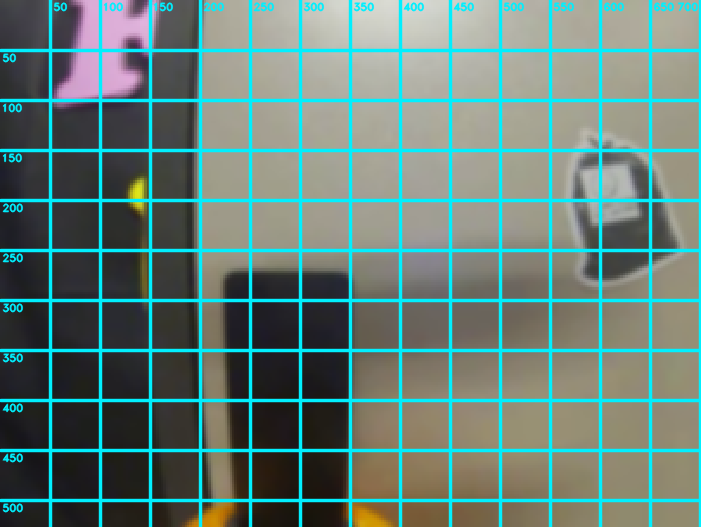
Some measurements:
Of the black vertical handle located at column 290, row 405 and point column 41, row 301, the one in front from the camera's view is the black vertical handle located at column 290, row 405.
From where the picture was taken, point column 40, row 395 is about 723 mm away.
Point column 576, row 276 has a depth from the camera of 135 mm.
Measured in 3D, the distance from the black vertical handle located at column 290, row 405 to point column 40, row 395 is 873 mm.
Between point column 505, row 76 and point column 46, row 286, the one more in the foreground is point column 505, row 76.
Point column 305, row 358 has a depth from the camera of 114 mm.
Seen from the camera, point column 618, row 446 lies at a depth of 135 mm.
